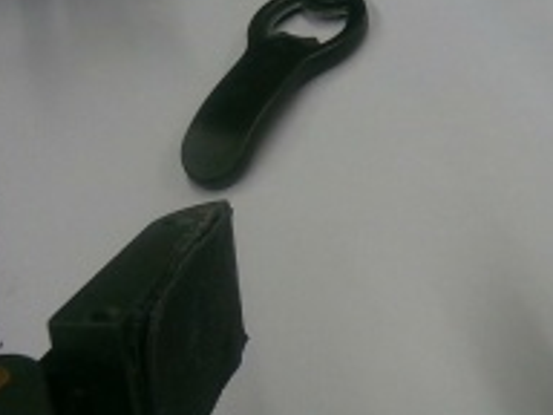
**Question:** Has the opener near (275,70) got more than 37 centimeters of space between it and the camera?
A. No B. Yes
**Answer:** A.

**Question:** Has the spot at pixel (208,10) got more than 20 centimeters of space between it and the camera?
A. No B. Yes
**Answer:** B.

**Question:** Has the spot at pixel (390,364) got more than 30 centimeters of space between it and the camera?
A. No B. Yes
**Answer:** A.

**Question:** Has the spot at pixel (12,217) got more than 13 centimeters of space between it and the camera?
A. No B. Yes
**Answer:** B.

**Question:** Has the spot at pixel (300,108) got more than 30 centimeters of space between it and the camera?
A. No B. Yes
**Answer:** A.

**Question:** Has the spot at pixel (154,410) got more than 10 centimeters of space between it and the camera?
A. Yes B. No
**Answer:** B.

